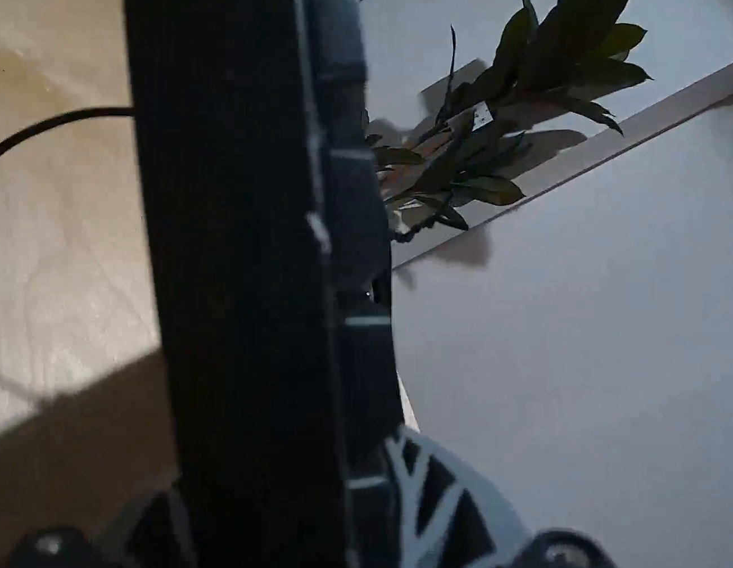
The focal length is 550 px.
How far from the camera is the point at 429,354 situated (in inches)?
76.91

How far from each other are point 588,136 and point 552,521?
44.98 inches

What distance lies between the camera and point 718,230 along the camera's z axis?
5.513 ft

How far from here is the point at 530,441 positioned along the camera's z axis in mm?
1741

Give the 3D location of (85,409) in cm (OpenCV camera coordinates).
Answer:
(-11.2, 5.1, 20.7)

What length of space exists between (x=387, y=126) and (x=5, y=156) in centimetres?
191.5

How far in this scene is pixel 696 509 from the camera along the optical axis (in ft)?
4.420

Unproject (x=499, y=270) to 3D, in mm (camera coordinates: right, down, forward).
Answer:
(464, -45, 1931)

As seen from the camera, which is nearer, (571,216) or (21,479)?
(21,479)

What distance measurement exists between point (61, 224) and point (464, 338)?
5.774ft

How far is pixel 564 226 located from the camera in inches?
74.16

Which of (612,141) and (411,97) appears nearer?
(612,141)

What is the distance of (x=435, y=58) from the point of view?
7.365ft

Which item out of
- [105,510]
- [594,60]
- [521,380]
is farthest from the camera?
[521,380]

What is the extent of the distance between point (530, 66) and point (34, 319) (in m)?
1.668

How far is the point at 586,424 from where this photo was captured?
169.0cm

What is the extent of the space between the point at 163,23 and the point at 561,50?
1.713 meters

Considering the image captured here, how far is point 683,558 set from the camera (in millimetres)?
1326

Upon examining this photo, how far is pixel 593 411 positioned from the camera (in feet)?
5.555

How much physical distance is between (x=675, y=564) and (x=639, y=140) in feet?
4.228

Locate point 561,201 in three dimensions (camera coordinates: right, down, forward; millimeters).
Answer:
(673, -283, 1905)

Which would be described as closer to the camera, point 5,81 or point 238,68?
point 238,68

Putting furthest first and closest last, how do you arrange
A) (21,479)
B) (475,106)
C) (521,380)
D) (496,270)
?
(496,270) > (521,380) > (475,106) > (21,479)
